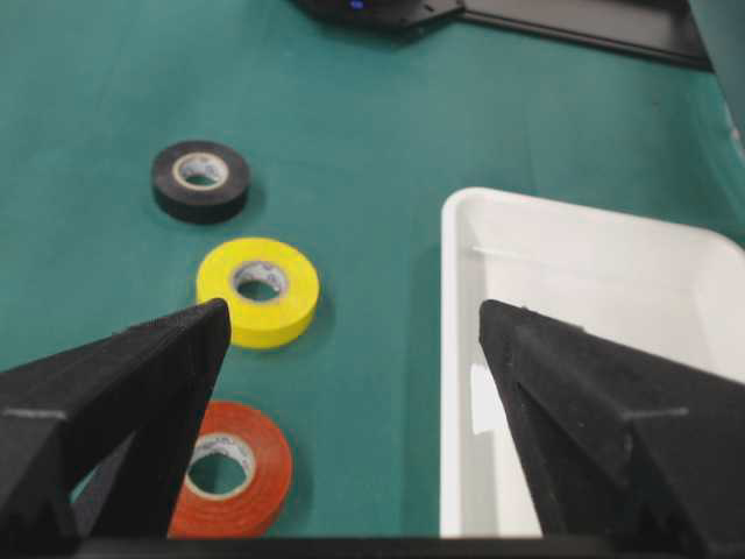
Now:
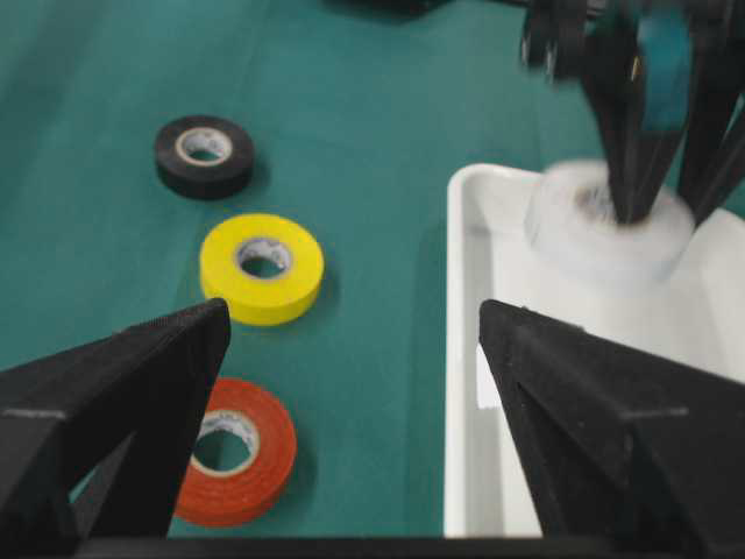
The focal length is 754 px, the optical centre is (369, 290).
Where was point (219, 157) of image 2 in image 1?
[216, 182]
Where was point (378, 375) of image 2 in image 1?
[374, 398]
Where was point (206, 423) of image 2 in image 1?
[202, 446]
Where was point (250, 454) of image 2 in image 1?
[247, 477]
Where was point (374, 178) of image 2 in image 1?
[369, 203]
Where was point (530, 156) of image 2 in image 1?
[523, 181]
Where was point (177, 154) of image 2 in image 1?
[174, 179]
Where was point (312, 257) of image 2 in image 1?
[308, 281]
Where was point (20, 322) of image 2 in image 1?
[16, 345]
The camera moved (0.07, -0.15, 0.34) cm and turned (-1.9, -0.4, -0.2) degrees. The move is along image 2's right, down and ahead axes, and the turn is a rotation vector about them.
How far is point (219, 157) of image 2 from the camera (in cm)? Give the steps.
In image 1: (216, 182)
Lens distortion: small
Corrected for the turn = (216, 182) rotated by (1.9, 0.4, 0.2) degrees = (221, 156)
Parallax in x = 221 − 219 = 2 px, too small to triangulate
Estimated depth ≈ 52.6 cm
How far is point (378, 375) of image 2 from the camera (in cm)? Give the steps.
In image 1: (374, 398)
Lens distortion: small
Corrected for the turn = (374, 398) rotated by (1.9, 0.4, 0.2) degrees = (379, 373)
Parallax in y = 373 − 375 = -2 px, too small to triangulate
Estimated depth ≈ 44.4 cm
